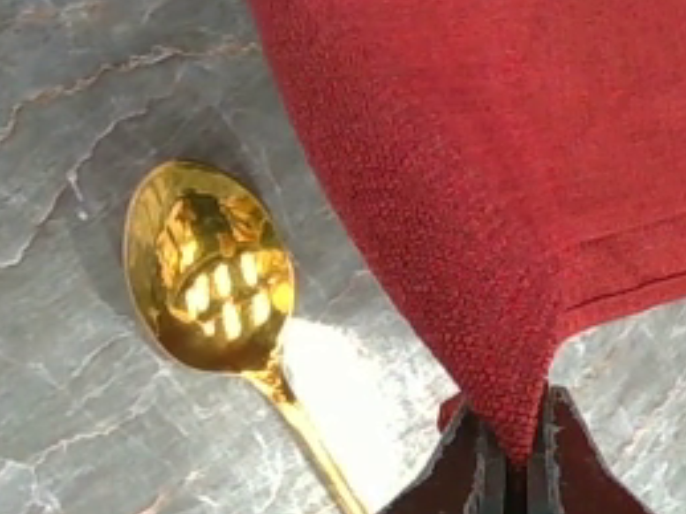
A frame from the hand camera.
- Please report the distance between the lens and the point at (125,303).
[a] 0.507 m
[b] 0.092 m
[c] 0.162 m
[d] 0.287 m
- d
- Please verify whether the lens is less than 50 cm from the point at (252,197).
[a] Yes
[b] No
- a
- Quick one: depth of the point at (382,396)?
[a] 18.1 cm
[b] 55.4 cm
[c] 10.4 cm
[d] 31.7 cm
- d
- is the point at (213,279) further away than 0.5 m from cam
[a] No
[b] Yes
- a
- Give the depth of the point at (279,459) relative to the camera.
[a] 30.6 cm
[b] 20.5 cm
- a
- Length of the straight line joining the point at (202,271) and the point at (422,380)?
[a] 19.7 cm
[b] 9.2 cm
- b
